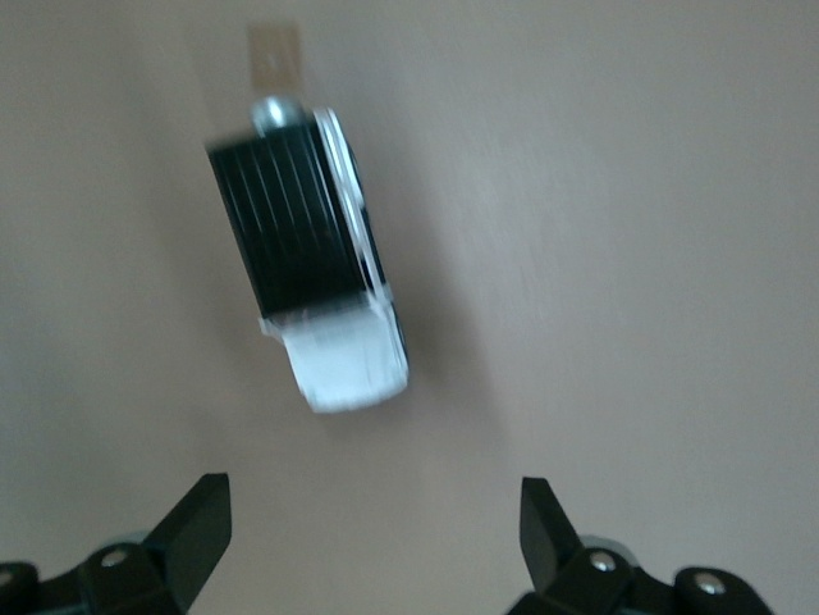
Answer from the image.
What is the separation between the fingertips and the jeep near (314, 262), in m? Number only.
0.084
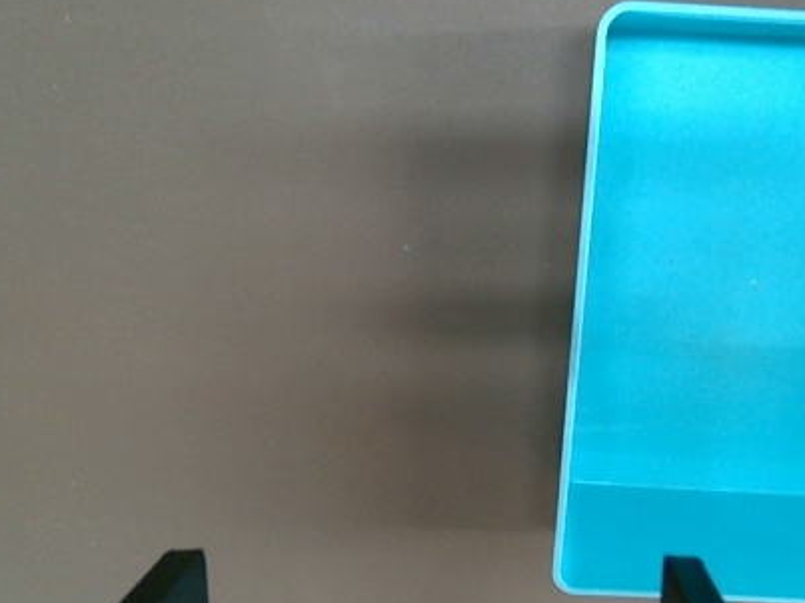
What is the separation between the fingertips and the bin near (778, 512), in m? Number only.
0.412
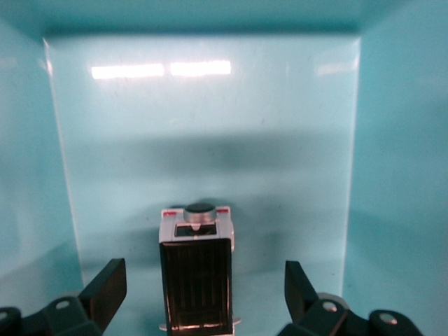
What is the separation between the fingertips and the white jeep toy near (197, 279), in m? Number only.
0.009
